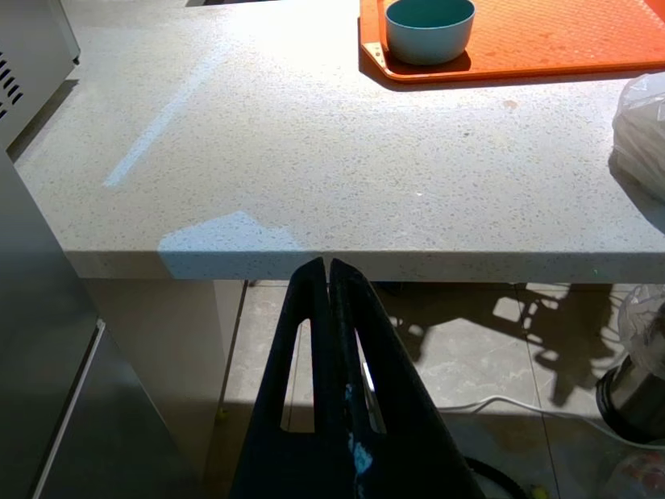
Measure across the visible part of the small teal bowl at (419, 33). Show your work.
Physical span: about 10.0 cm
Endpoints: (386, 33), (470, 33)
Span in the image = 470 - 386 = 84 px
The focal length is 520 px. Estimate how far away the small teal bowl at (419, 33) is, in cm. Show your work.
Distance = focal length * physical span / span in the image = 520 * 10.0 / 84 = 61.9 cm
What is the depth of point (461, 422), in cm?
119.0
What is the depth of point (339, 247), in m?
0.466
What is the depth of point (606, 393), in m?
1.153
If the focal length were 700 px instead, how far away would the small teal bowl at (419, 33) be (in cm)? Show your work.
Distance = focal length * physical span / span in the image = 700 * 10.0 / 84 = 83.3 cm
